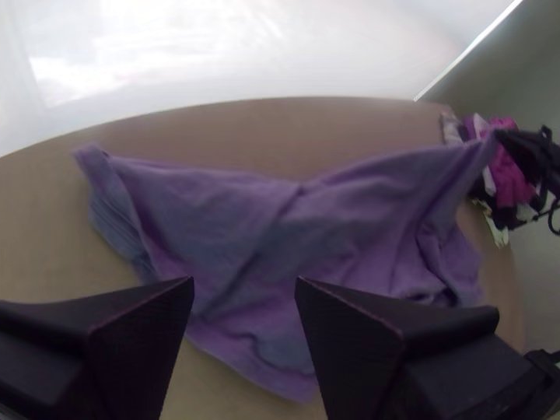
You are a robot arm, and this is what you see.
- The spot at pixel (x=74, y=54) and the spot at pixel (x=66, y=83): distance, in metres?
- Approximately 0.068 metres
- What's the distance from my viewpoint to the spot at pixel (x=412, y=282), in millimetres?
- Approximately 286 millimetres
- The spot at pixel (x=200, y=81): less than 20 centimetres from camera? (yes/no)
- No
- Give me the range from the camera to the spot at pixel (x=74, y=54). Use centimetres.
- Approximately 28.3 centimetres
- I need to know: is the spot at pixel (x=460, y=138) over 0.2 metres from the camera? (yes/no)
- Yes
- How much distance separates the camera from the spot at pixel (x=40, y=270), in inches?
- Approximately 6.3 inches
